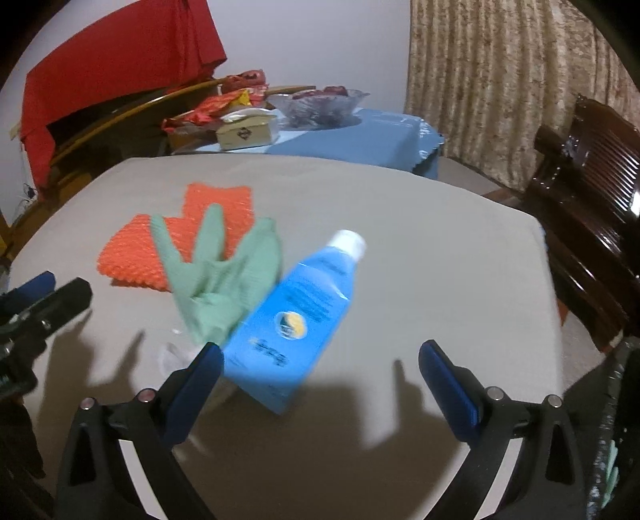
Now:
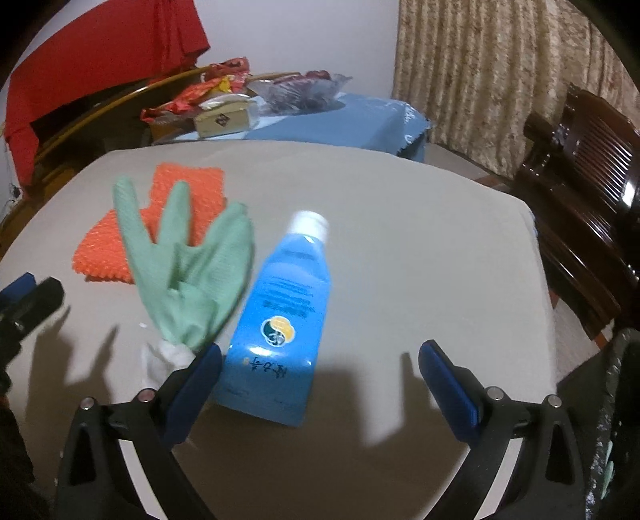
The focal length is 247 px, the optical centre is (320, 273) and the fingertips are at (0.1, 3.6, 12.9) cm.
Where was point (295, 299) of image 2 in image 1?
[315, 303]
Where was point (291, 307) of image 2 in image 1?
[310, 310]
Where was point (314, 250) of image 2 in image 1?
[345, 266]
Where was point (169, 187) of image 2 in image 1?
[201, 209]
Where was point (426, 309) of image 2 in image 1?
[434, 316]
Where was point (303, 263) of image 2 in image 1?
[331, 274]
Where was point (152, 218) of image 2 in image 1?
[185, 238]
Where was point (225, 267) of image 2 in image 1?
[254, 278]
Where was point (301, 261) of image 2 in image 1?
[330, 272]
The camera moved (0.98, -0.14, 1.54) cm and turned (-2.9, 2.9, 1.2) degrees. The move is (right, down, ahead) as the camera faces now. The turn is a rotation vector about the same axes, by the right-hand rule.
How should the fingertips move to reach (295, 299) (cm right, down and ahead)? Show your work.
Same point in image 1: (315, 303)
Lens distortion: small
Without the rotation = (315, 303) rotated by (2.9, -2.9, -1.2) degrees = (303, 291)
Parallax in x = 303 − 295 = 8 px, too small to triangulate
Estimated depth ≈ 14.3 cm
Right of the camera = (x − centre x) × depth / focal length = (295 − 320) × 14.3 / 247 = -1.4 cm
Down from the camera = (y − centre y) × depth / focal length = (299 − 273) × 14.3 / 247 = 1.5 cm
From the fingertips = (right, down, depth) − fingertips = (-1.4, 1.5, 14.3) − (0.1, 3.6, 12.9) = (-1.5, -2.1, 1.4) cm
Between the fingers? no
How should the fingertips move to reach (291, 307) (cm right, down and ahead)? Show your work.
Same point in image 1: (310, 310)
Lens distortion: too large to triangulate
Estimated depth ≈ 13.9 cm
Right of the camera = (x − centre x) × depth / focal length = (291 − 320) × 13.9 / 247 = -1.6 cm
Down from the camera = (y − centre y) × depth / focal length = (307 − 273) × 13.9 / 247 = 1.9 cm
From the fingertips = (right, down, depth) − fingertips = (-1.6, 1.9, 13.9) − (0.1, 3.6, 12.9) = (-1.7, -1.7, 1.0) cm
Between the fingers? maybe
